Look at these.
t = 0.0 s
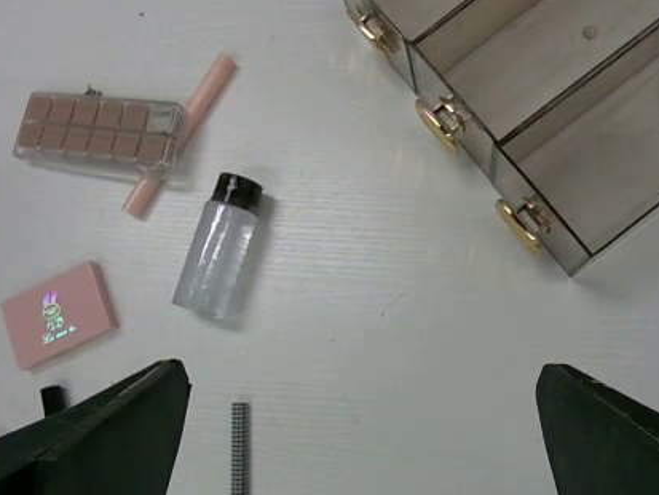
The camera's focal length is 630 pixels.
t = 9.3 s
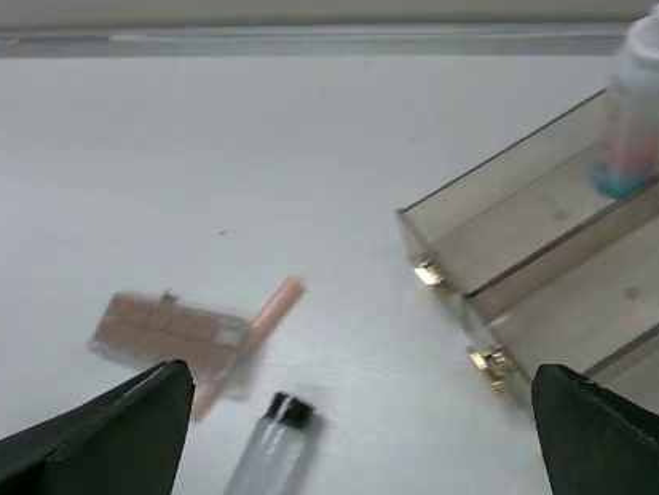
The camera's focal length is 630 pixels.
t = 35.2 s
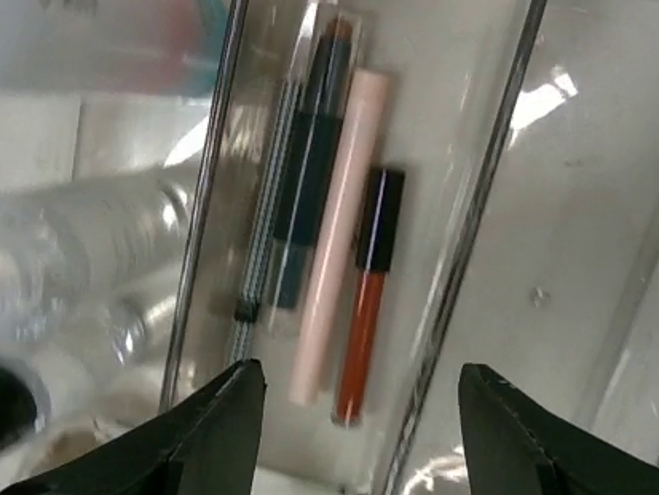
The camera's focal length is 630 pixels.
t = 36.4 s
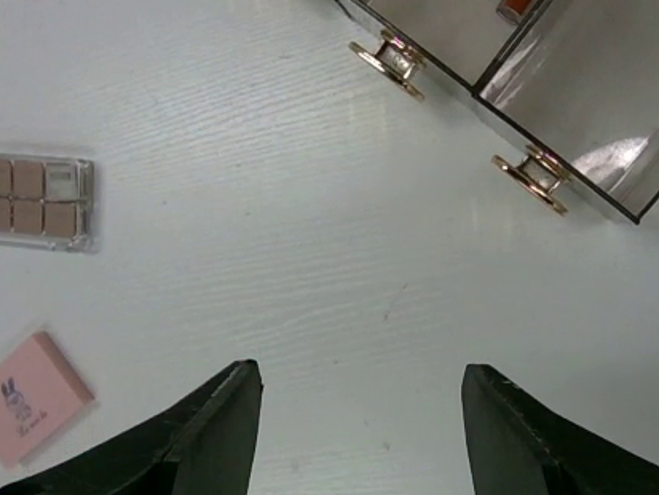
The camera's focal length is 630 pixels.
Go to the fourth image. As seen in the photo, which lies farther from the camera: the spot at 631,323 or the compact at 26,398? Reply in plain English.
Ranking the spot at 631,323 and the compact at 26,398 by depth, the farther comes out as the compact at 26,398.
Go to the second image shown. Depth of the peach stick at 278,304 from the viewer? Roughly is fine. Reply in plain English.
The camera sees the peach stick at 278,304 at a depth of 48 cm.
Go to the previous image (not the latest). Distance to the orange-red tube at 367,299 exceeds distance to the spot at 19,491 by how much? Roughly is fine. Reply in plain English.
How much farther the orange-red tube at 367,299 is than the spot at 19,491 from the camera: 16 cm.
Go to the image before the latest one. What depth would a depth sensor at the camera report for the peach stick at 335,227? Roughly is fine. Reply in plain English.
The peach stick at 335,227 is at a depth of 23 cm.
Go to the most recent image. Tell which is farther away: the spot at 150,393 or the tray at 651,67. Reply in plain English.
Of the spot at 150,393 and the tray at 651,67, the one farther from the camera is the spot at 150,393.
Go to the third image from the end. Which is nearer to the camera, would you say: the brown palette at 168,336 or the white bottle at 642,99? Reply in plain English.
Of the brown palette at 168,336 and the white bottle at 642,99, the camera is closer to the white bottle.
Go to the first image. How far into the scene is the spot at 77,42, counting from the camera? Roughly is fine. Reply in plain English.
The distance from the camera to the spot at 77,42 is 49 cm.
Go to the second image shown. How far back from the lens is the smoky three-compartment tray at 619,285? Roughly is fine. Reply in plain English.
The range from the camera to the smoky three-compartment tray at 619,285 is 43 cm.
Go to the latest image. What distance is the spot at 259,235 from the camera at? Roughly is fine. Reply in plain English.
From the lens, the spot at 259,235 is about 33 cm away.
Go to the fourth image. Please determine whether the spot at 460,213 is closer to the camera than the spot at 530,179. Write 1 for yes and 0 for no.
0
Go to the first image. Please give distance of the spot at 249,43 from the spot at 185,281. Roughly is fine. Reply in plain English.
The Euclidean distance from the spot at 249,43 to the spot at 185,281 measures 18 cm.
